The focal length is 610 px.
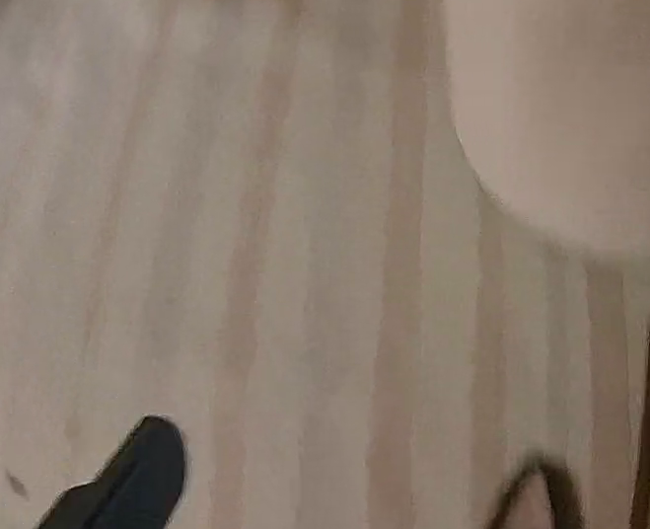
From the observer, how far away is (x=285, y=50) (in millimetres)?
290

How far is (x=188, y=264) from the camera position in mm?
262

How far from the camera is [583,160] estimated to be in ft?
0.545

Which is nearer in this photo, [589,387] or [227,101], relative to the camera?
[589,387]

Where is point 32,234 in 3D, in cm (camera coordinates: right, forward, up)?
(-15.6, 29.2, 1.5)

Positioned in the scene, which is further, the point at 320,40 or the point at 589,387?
the point at 320,40

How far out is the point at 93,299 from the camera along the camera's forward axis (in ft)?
0.883

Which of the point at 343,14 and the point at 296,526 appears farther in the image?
the point at 343,14

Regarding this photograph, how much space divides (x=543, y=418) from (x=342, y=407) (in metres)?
0.076

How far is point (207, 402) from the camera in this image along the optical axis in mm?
241

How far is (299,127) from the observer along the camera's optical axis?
27.3 centimetres

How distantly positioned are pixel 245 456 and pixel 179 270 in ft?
0.280

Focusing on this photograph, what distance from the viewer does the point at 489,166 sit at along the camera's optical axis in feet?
0.712

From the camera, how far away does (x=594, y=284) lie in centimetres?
22.1

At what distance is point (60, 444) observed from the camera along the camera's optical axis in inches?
9.87

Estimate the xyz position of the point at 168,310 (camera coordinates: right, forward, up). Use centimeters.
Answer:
(-6.9, 25.8, -2.0)

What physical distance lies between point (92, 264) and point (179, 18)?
5.76 inches

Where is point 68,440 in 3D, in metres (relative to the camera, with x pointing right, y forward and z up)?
(-0.119, 0.251, -0.079)

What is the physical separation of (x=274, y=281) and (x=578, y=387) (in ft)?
0.421

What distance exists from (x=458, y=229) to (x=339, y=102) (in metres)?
0.083

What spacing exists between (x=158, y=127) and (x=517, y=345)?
0.200 meters
